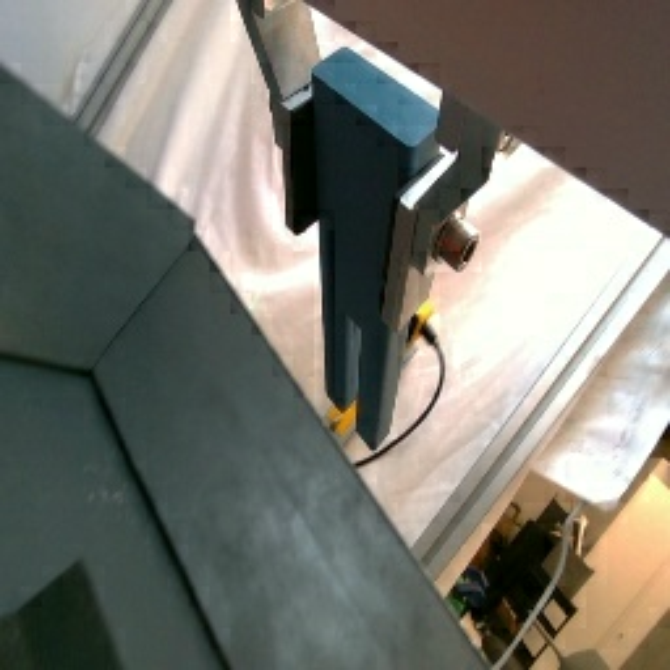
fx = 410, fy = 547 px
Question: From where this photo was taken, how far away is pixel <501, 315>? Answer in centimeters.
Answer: 56.0 centimeters

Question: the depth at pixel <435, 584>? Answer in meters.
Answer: 0.447 meters

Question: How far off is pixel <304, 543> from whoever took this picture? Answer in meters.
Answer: 0.434 meters

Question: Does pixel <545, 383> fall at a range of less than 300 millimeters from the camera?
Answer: no

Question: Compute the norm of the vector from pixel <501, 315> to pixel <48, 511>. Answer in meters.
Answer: 0.536 meters

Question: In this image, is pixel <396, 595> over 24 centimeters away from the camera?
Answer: yes

